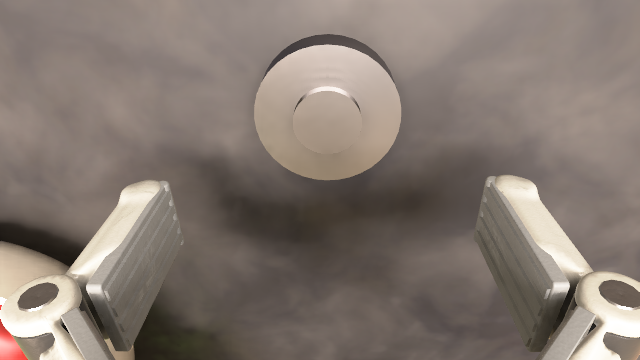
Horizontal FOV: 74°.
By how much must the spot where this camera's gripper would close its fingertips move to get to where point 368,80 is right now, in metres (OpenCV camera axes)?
(0.014, -0.042, 0.006)

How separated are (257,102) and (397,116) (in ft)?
0.16

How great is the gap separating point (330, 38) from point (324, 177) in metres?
0.05

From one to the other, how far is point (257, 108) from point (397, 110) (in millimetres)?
49

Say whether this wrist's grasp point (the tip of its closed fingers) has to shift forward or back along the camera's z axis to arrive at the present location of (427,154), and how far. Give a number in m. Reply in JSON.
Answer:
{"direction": "forward", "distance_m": 0.035}

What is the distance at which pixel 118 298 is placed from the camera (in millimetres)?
101

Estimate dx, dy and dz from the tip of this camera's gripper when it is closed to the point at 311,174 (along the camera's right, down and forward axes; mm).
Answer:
(-5, -11, 27)

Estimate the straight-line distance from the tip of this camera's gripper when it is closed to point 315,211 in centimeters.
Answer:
5.3

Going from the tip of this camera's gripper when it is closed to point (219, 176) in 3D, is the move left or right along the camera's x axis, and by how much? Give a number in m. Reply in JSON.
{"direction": "left", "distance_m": 0.045}

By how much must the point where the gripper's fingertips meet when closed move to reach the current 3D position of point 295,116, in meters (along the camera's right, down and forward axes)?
(-0.010, -0.031, 0.009)

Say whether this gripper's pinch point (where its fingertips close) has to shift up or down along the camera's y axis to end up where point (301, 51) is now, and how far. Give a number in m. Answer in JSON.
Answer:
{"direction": "up", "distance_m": 0.051}

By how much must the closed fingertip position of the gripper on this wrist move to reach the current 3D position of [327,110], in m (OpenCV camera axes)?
(0.001, -0.033, 0.008)

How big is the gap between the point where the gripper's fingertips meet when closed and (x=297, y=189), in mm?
48

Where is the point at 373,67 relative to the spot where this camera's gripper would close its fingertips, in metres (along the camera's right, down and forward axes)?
(0.016, -0.046, 0.003)

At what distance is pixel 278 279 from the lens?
8.38 inches

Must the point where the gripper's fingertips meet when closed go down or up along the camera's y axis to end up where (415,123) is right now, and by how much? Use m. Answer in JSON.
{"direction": "up", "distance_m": 0.031}

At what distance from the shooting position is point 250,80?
15.6cm

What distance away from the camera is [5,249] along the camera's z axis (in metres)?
0.17

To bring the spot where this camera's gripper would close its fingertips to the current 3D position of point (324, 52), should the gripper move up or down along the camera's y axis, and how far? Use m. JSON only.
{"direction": "up", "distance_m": 0.050}

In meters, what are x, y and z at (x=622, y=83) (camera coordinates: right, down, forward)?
(0.110, -0.035, 0.153)
